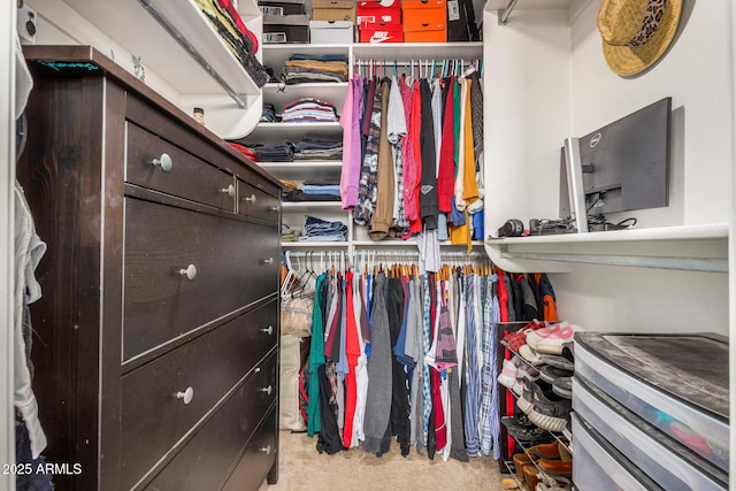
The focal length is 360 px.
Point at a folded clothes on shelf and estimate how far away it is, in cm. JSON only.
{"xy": [315, 69], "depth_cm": 177.2}
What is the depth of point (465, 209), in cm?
171.2
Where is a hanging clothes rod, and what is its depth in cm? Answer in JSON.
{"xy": [382, 255], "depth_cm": 196.4}
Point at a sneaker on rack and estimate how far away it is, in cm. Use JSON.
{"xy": [551, 338], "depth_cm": 130.3}
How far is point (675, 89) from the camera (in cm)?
111.9
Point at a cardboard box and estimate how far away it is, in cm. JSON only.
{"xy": [331, 32], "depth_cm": 180.7}
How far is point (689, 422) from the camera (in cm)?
71.6
